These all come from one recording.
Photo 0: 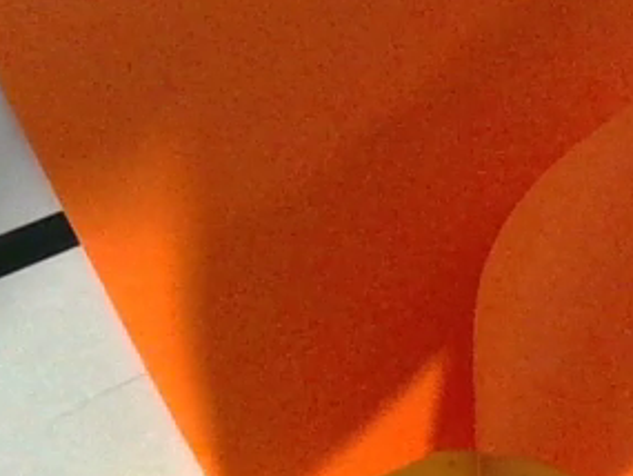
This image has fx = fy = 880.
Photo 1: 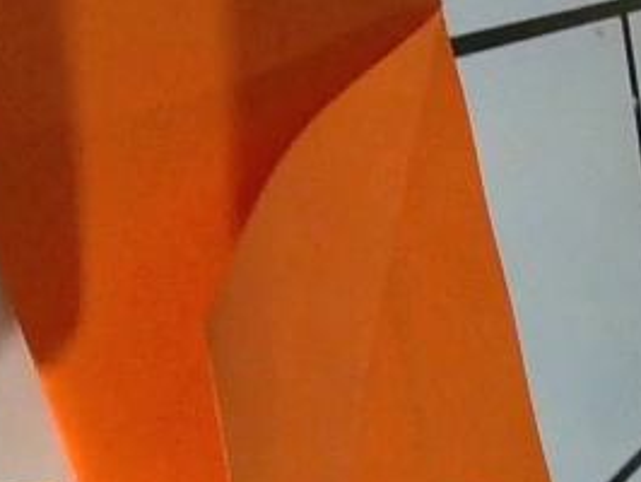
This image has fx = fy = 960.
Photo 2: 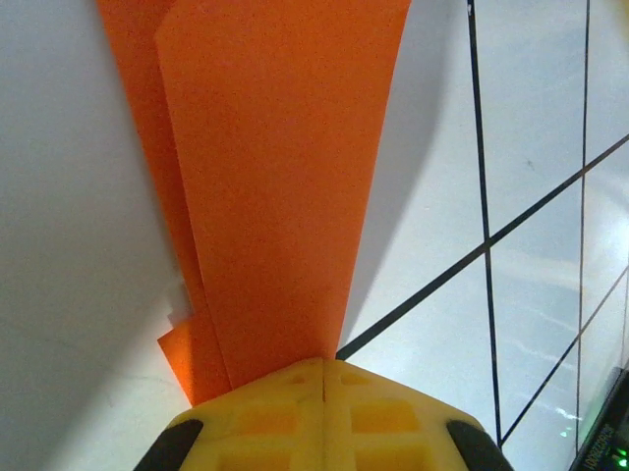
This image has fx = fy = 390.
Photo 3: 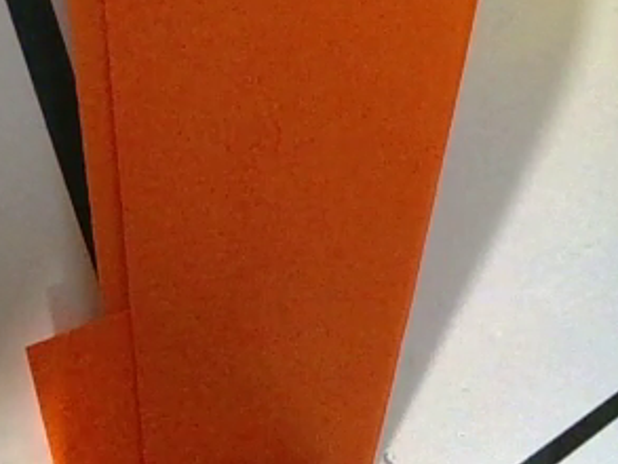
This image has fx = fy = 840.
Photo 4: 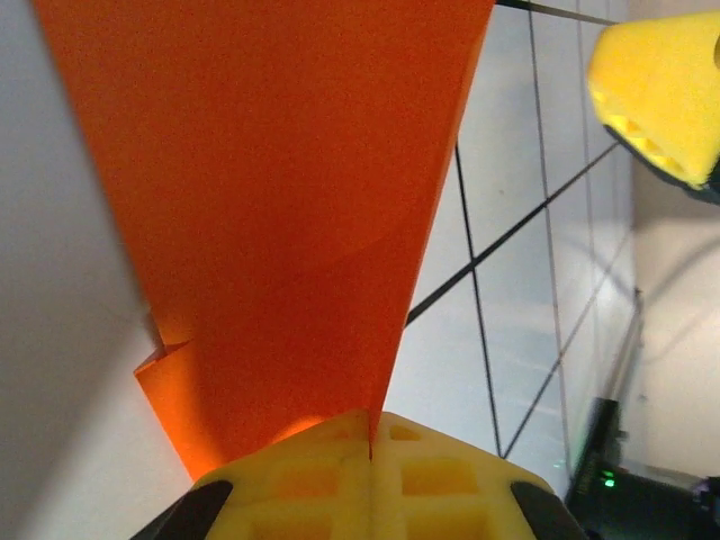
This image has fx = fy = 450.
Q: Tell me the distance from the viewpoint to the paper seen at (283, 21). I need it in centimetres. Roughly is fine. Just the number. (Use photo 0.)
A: 10
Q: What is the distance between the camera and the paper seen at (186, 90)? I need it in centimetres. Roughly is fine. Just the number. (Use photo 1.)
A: 12
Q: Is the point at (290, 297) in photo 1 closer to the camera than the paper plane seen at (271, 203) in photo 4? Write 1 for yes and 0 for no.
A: 0
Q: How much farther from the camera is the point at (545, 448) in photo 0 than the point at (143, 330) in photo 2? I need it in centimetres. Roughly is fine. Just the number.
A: 4
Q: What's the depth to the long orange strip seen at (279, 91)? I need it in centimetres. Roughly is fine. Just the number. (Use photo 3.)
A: 8
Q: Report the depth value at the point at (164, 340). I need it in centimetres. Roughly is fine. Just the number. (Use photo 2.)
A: 7
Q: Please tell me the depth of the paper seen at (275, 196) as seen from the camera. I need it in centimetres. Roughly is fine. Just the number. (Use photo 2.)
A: 8
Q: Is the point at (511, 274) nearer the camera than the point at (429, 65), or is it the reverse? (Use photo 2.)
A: point at (429, 65)
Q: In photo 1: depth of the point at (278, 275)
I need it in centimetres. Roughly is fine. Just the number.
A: 14
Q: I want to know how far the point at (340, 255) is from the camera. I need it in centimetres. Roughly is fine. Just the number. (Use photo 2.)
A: 9
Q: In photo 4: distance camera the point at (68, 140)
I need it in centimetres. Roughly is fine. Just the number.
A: 7
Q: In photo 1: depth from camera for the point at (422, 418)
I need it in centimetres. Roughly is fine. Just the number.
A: 16
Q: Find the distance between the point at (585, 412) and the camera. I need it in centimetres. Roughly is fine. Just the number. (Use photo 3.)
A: 12
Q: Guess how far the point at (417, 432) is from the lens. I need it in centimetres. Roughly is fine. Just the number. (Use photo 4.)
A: 8
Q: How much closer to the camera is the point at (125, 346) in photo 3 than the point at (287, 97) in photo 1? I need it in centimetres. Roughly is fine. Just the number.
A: 6
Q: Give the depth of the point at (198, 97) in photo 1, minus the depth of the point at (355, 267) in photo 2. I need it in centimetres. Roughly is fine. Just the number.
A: 3
